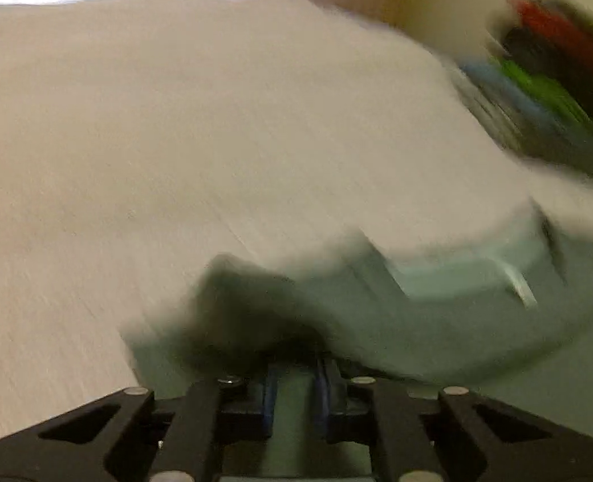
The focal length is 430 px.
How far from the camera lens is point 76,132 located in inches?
14.02

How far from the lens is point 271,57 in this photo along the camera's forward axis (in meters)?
0.649

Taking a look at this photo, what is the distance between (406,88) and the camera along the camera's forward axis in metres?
0.657

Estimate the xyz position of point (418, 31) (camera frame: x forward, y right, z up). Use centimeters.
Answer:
(200.5, 64.8, 113.0)

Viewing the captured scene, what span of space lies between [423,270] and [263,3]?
3.416 ft

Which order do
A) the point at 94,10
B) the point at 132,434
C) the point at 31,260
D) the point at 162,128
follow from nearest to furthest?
the point at 132,434 < the point at 31,260 < the point at 162,128 < the point at 94,10

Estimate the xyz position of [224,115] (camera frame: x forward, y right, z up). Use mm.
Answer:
(444, -78, 137)

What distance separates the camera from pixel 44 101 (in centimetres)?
40.0

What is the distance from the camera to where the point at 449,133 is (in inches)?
22.05

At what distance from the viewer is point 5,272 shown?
0.213 metres

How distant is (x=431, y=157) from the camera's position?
477 millimetres

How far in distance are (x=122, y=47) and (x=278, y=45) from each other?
28.2cm

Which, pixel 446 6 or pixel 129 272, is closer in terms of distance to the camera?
pixel 129 272

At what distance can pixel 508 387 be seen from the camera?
20.4cm

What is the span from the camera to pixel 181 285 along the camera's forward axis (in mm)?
239

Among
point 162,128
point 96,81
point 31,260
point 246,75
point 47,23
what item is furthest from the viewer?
point 47,23

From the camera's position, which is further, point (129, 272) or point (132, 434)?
point (129, 272)

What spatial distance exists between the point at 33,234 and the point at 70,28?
0.619 metres

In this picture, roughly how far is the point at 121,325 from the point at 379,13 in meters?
2.120

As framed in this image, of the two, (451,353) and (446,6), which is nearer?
(451,353)

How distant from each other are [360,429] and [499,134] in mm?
645

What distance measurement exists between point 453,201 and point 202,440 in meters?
0.378

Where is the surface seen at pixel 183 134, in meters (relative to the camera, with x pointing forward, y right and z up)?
(0.392, -0.109, 0.104)
